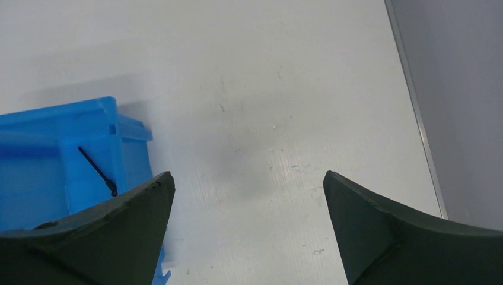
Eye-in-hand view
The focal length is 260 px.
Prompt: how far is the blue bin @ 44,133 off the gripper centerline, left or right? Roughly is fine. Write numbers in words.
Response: Twenty-seven centimetres to the left.

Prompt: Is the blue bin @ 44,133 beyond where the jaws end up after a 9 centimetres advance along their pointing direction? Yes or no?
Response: Yes.

